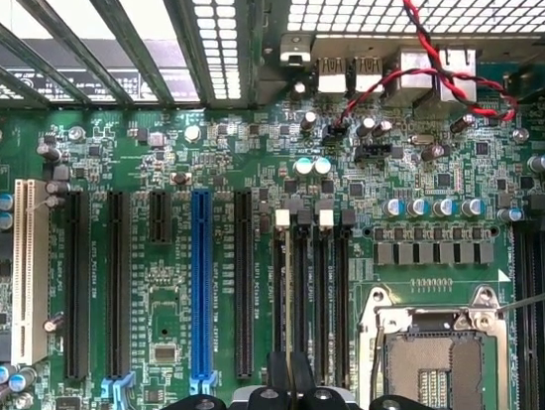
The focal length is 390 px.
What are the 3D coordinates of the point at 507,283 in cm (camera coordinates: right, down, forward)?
(12.3, 4.1, 20.4)

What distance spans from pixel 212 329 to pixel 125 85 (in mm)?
132

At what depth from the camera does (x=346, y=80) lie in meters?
0.198

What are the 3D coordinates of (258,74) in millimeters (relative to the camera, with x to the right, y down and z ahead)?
(-6, -55, 167)

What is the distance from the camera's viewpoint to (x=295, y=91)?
0.646 feet

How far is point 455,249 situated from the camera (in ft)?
0.654

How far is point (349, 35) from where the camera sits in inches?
6.76

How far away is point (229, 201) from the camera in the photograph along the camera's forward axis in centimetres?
19.9

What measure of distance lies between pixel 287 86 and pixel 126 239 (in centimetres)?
11.3

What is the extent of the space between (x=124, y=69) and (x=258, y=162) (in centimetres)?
8.5

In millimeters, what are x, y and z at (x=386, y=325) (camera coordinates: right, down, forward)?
(58, 61, 196)

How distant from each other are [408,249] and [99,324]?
16.0cm

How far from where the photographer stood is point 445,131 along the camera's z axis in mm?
209

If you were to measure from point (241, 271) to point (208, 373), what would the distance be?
0.170 ft

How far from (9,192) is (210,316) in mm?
119

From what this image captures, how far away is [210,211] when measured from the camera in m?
0.197

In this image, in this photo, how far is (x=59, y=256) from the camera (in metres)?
0.191

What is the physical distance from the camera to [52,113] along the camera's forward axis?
0.197 metres

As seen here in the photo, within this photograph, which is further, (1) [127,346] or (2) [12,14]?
(2) [12,14]

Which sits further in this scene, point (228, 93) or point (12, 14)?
point (12, 14)

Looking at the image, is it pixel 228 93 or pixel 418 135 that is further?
pixel 418 135
